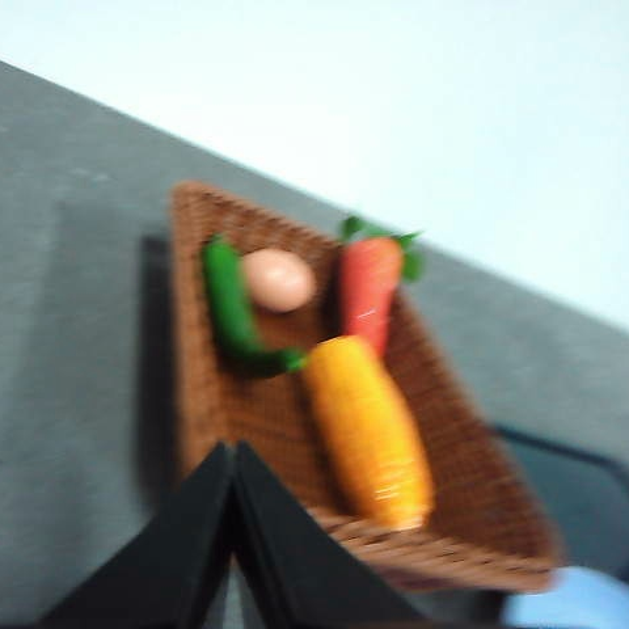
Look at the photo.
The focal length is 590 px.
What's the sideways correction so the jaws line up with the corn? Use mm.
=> right: 71 millimeters
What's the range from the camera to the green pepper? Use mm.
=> approximately 364 millimeters
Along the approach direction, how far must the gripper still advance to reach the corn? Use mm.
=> approximately 184 millimeters
